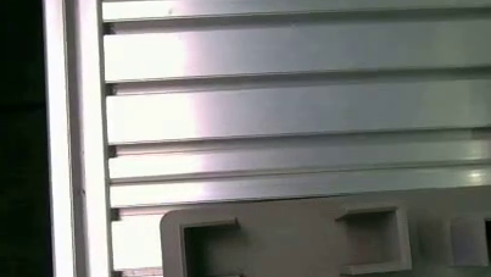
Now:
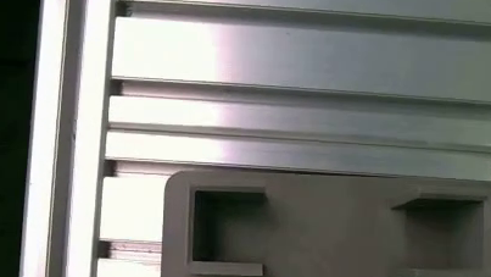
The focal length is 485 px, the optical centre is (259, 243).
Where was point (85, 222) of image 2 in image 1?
[101, 259]
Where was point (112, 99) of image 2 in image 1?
[111, 161]
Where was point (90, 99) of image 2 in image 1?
[93, 163]
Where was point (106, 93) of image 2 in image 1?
[105, 157]
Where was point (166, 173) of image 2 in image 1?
[160, 213]
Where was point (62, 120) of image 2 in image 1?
[74, 181]
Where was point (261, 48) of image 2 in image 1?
[227, 107]
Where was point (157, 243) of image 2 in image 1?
[159, 267]
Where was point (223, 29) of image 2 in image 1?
[196, 96]
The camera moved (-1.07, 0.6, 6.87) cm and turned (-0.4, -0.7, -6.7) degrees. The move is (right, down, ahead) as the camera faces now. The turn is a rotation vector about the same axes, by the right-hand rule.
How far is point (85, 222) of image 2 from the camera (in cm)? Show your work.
In image 1: (101, 259)
Lens distortion: small
Corrected for the turn = (101, 259) rotated by (0.4, 0.7, 6.7) degrees = (107, 237)
Parallax in x = 107 - 85 = 22 px
Pixels from centre = 107 - 259 = -152 px
Depth = (focal length * move right - pixels from centre * move ahead) / parallax = (485 * (-1.07) - (-152) * 6.87) / 22 = (-518.95 - (-1044.24)) / 22 = 525.29 / 22 = 23.9 cm
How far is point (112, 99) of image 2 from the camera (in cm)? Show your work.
In image 1: (111, 161)
Lens distortion: small
Corrected for the turn = (111, 161) rotated by (0.4, 0.7, 6.7) degrees = (128, 141)
Parallax in y = 141 - 99 = 42 px
Pixels from centre = 141 - 243 = -102 px
Depth = (focal length * move down - pixels from centre * move ahead) / parallax = (485 * 0.6 - (-102) * 6.87) / 42 = (291 - (-700.74)) / 42 = 991.74 / 42 = 23.6 cm
